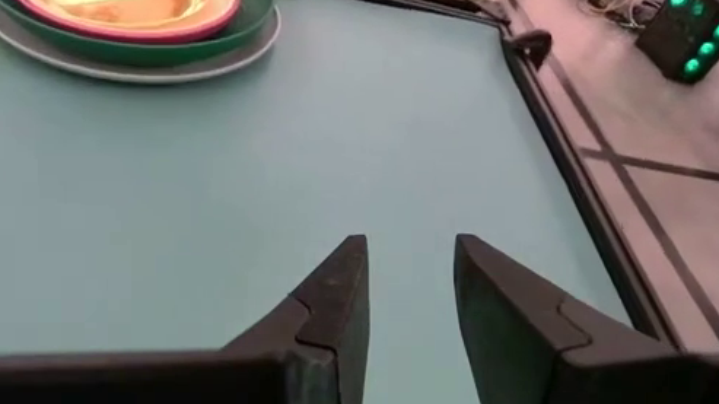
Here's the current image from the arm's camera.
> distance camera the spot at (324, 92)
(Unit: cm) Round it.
The depth is 46 cm.
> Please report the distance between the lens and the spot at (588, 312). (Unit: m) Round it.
Somewhere near 0.07 m.
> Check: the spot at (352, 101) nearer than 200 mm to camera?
No
